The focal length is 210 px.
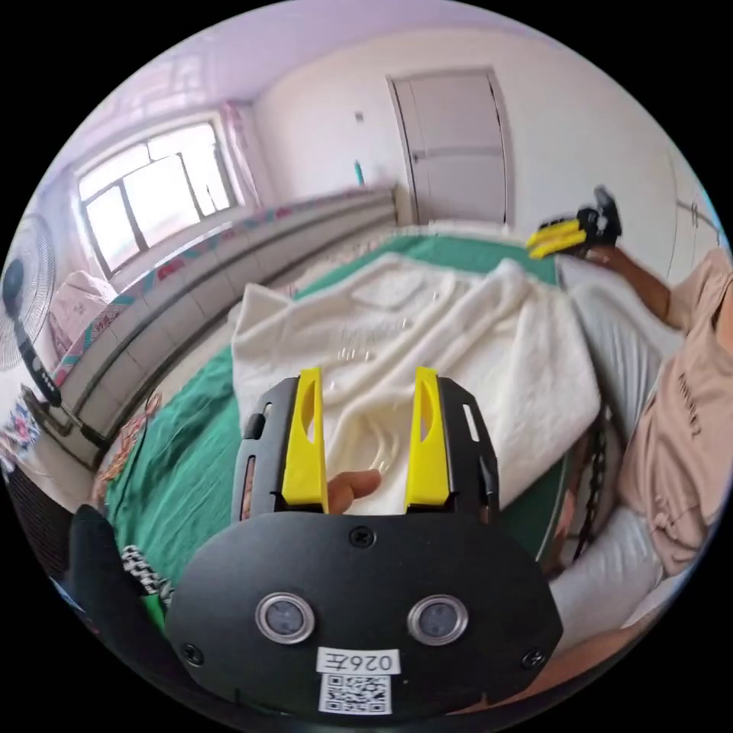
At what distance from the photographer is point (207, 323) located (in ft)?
3.60

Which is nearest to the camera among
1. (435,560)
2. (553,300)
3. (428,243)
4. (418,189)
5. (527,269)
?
(435,560)

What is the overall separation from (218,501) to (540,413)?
536 mm

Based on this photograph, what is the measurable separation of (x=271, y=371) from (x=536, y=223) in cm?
301.7

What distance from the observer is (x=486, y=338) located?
0.41m

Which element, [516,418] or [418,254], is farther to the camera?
[418,254]

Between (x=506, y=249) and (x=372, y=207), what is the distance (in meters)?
1.91

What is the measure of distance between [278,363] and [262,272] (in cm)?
122.7

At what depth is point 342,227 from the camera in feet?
5.94

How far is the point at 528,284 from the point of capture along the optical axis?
1.494ft

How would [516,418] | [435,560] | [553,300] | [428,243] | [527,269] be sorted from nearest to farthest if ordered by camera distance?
[435,560] → [516,418] → [553,300] → [527,269] → [428,243]

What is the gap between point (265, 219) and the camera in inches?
46.07

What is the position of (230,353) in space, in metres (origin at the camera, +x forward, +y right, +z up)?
(0.566, -0.413, 0.061)

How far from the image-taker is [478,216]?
2.02 metres

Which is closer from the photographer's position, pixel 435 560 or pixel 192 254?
pixel 435 560

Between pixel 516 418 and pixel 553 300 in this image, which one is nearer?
pixel 516 418

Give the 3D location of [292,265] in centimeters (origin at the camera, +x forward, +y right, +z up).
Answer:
(151.9, -60.0, 85.4)

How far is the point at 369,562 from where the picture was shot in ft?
0.14

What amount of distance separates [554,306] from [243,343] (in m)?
0.79

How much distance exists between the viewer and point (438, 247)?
3.010 ft

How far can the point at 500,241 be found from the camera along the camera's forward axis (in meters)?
0.91

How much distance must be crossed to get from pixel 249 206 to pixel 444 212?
3.07 metres

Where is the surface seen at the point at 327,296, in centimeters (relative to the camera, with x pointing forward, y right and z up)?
(56.8, -11.3, 21.2)
